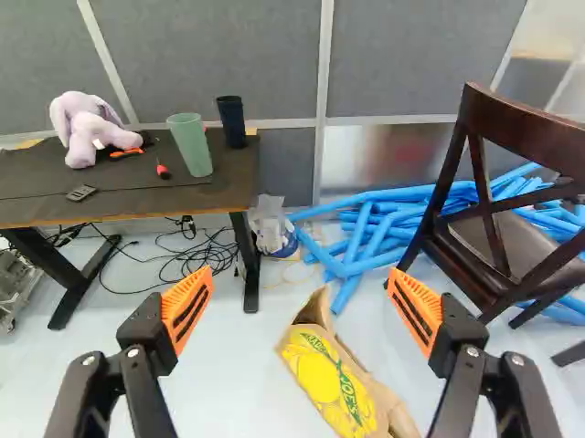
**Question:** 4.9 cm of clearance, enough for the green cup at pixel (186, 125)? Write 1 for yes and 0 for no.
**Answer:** 0

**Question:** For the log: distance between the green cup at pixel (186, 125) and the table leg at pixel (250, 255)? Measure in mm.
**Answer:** About 582 mm.

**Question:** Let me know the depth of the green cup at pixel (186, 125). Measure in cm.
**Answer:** Somewhere near 54.9 cm.

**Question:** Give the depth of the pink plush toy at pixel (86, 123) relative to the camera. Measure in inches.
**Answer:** The pink plush toy at pixel (86, 123) sits about 27.4 in away.

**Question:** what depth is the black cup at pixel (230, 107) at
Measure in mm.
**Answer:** About 711 mm from the camera.

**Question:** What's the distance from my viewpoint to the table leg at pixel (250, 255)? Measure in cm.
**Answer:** Somewhere near 98.4 cm.

